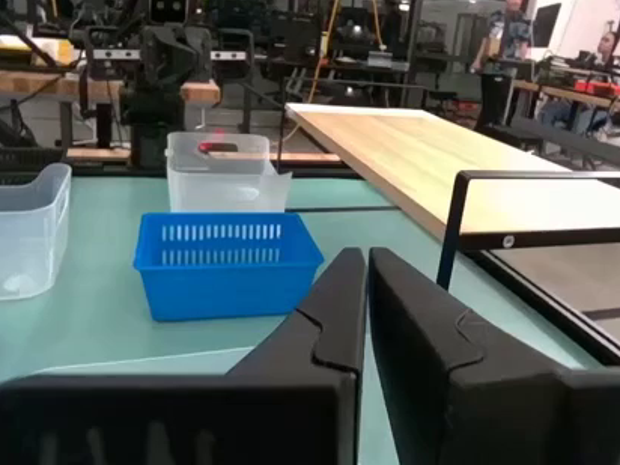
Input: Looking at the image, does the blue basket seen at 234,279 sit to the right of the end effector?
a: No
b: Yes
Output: a: No
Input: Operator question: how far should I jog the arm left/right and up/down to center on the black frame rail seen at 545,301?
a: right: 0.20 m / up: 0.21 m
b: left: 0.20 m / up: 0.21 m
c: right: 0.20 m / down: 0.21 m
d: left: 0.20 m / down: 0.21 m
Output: c: right: 0.20 m / down: 0.21 m
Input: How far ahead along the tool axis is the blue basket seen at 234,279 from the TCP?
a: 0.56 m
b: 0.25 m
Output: b: 0.25 m
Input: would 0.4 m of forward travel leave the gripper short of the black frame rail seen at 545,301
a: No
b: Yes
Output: a: No
